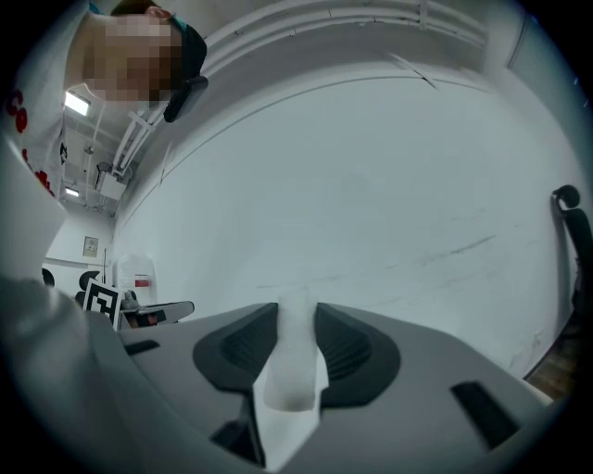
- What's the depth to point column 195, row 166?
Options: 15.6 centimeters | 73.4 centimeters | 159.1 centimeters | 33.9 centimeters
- 73.4 centimeters
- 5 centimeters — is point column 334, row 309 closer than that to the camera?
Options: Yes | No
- No
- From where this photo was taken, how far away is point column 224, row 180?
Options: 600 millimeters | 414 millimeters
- 600 millimeters
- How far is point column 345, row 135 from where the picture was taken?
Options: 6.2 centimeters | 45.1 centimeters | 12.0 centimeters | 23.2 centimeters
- 45.1 centimeters
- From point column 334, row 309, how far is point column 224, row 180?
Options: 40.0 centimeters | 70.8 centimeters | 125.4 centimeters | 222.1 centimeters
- 70.8 centimeters
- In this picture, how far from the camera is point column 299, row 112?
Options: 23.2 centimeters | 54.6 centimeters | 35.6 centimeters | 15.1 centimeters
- 54.6 centimeters
